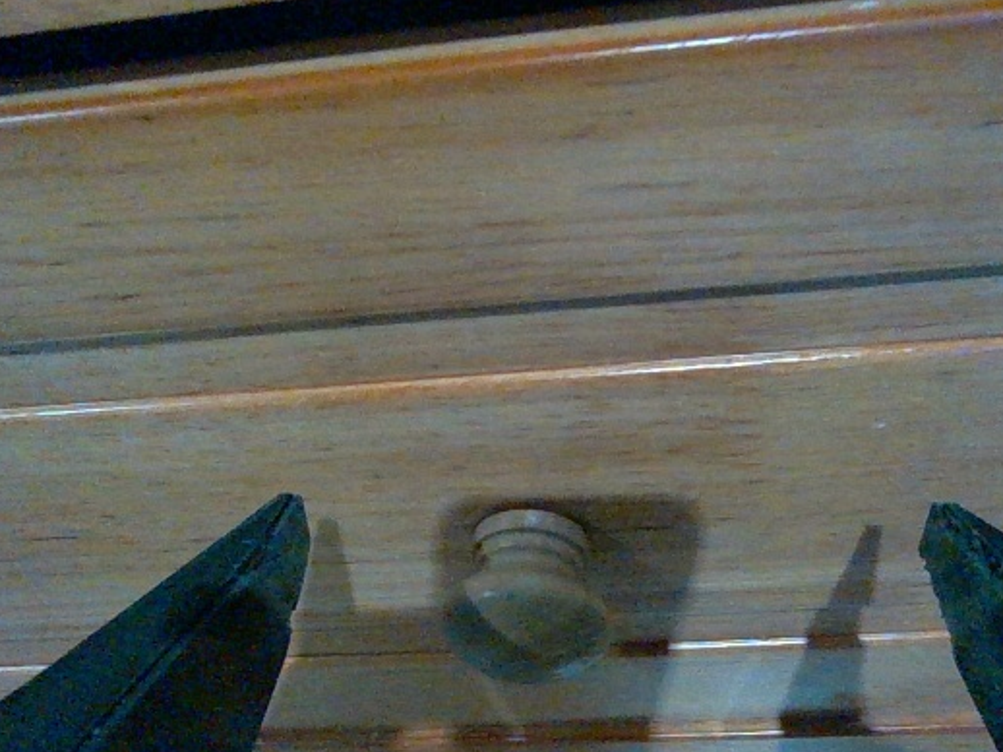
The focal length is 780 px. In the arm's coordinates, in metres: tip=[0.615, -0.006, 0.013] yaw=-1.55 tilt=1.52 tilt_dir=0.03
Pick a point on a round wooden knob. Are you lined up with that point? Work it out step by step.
Round wooden knob: pixel (527, 592)
Spot straight below the gripper: (610, 528)
Offset right in the picture ≈ -0.012 m
Offset up in the picture ≈ -0.002 m
Picture right, in the arm's axes = (cos(yaw), sin(yaw)) = (cos(-1.55), sin(-1.55)) = (0.021, -1.000)
Picture up, in the arm's axes = (-sin(yaw), cos(yaw)) = (1.000, 0.021)
Move = offset right · picture right + offset up · picture up = -0.012 · (0.021, -1.000) + (-0.002) · (1.000, 0.021) = (-0.002, 0.012) m
Goal = tip + move = (0.615, -0.006) + (-0.002, 0.012) = (0.613, 0.006) m
Length of the move = √((-0.002)² + 0.012²) = 0.012 m
Lined up (within 0.02 m)? 0.012 < 0.02, so yes
